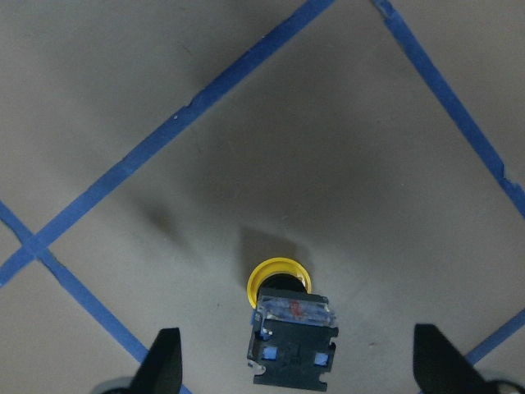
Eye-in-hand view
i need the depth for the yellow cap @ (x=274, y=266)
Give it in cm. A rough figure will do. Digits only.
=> 22
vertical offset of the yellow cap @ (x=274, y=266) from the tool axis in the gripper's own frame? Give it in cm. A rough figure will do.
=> 1 up
